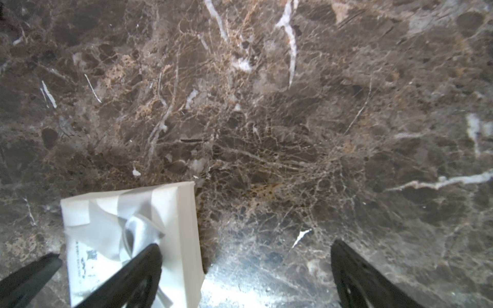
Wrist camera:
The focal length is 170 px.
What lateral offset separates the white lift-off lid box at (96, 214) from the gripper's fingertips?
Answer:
Left by 0.09 m.
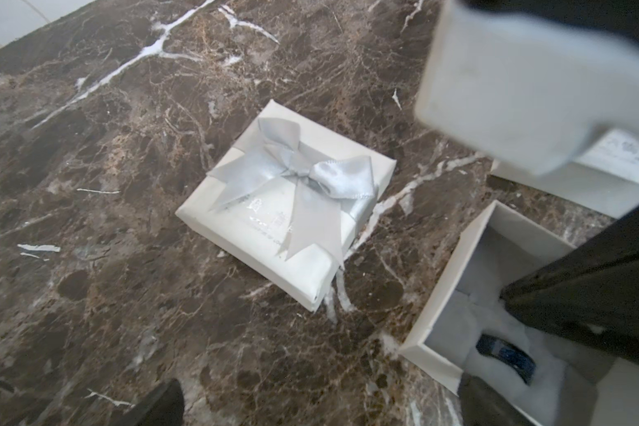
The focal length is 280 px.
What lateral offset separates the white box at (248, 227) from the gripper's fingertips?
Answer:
Left by 0.03 m.
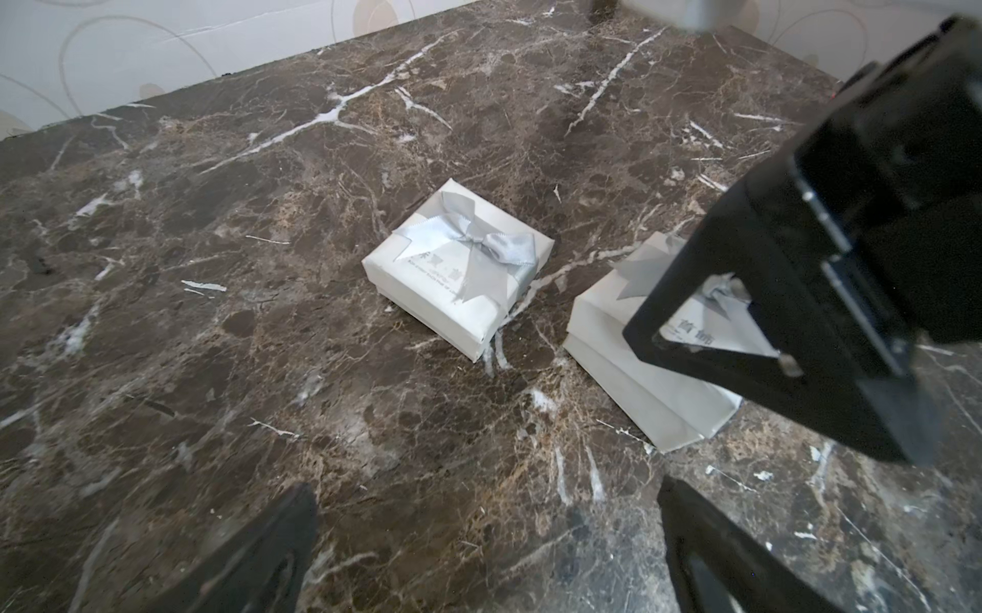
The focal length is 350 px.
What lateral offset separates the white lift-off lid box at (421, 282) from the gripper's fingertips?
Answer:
Left by 0.03 m.
